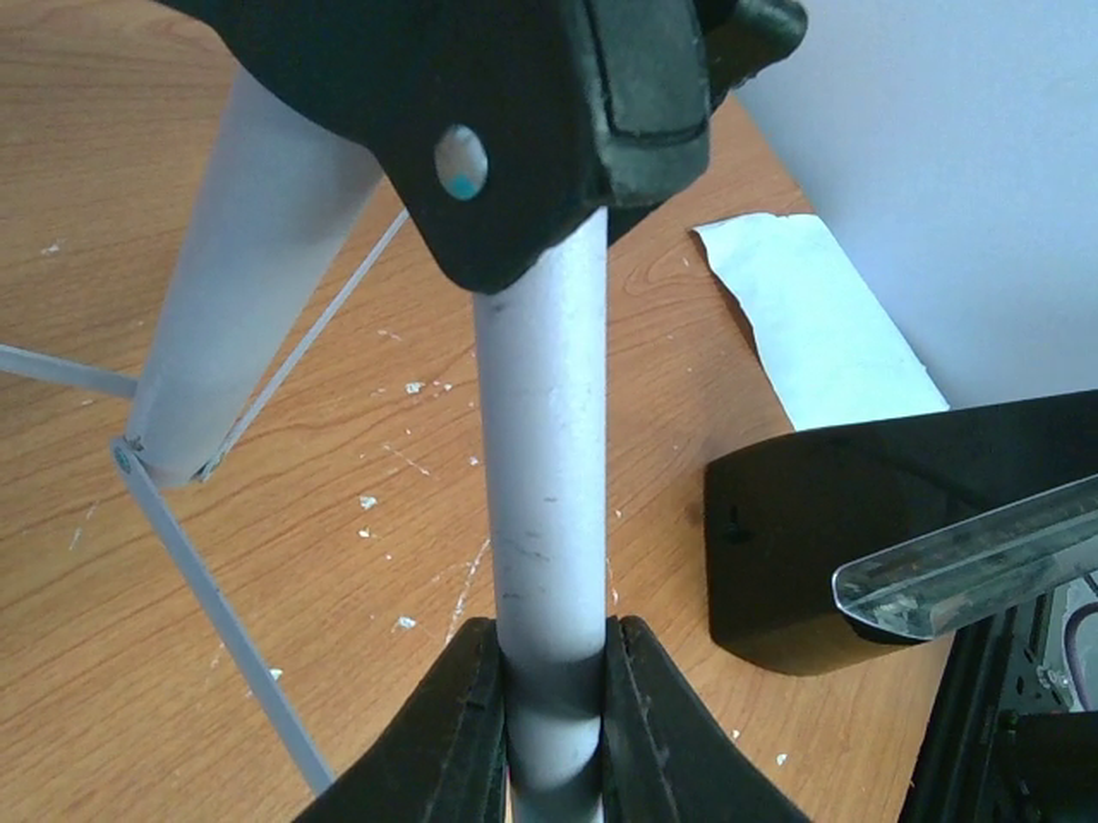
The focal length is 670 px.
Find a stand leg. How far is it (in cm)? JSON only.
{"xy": [542, 326], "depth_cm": 6.1}
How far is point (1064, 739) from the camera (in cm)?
39.0
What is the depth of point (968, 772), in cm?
39.3
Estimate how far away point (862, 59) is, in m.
0.593
